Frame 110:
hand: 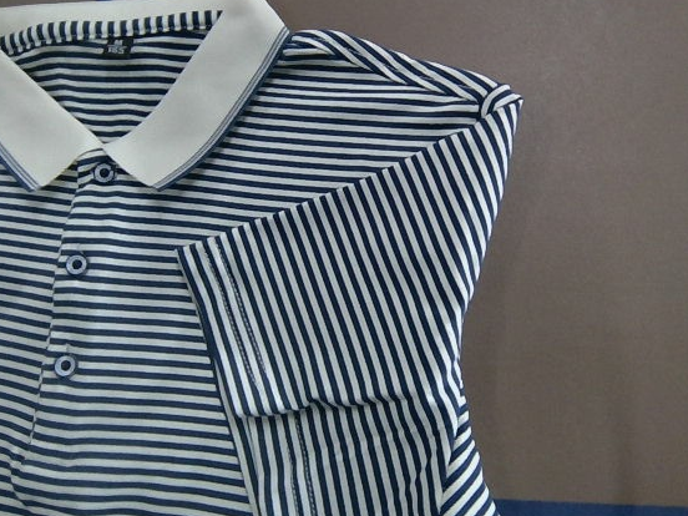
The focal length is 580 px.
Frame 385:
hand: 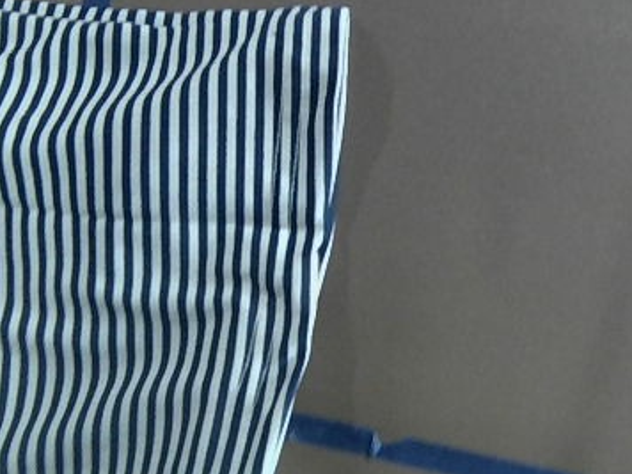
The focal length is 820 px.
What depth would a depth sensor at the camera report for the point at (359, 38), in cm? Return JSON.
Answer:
{"value_cm": 28.8}
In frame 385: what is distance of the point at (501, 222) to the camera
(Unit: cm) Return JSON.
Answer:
{"value_cm": 27.7}
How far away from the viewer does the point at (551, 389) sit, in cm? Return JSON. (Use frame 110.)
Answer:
{"value_cm": 25.8}
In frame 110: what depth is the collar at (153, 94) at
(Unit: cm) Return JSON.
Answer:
{"value_cm": 31.4}
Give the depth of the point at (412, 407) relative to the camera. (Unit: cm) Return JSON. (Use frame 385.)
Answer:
{"value_cm": 27.6}
